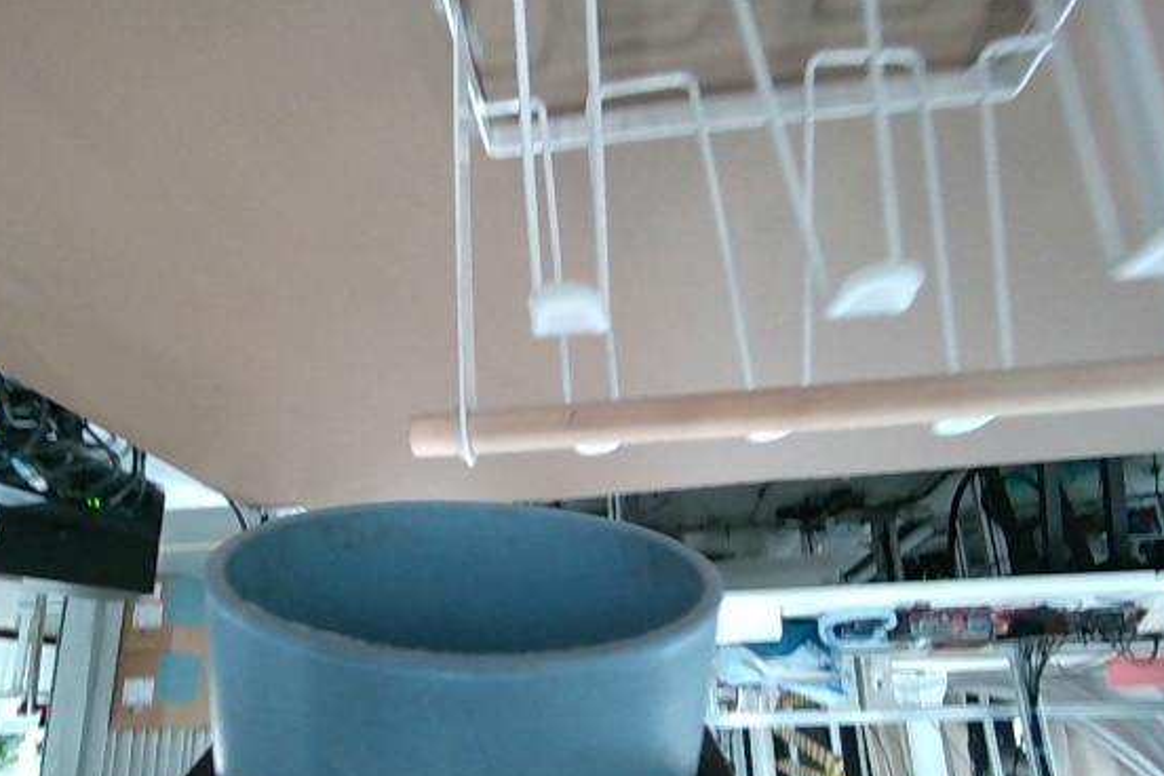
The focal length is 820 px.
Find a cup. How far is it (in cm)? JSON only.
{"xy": [462, 747], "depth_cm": 8.9}
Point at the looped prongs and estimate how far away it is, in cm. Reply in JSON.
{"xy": [570, 308], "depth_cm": 21.5}
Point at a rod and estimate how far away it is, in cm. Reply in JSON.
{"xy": [808, 410], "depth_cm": 24.1}
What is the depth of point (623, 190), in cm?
41.6
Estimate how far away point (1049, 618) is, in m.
2.152
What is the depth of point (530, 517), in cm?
15.0
